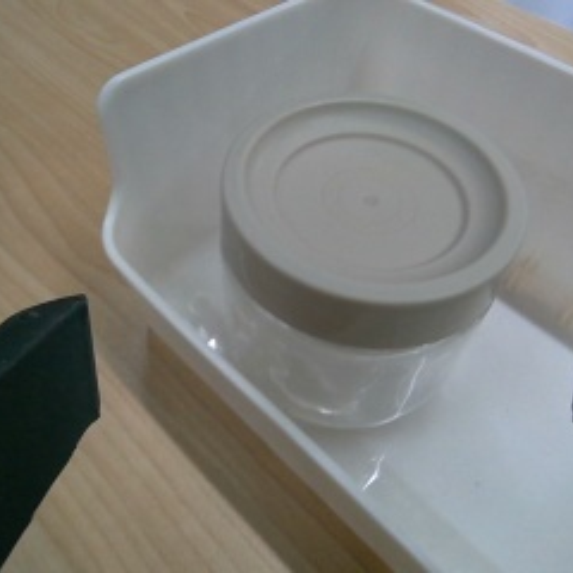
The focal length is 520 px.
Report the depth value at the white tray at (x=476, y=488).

6.8 in

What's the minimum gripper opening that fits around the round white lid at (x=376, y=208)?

2.8 in

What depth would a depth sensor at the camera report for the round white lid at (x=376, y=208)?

5.3 in

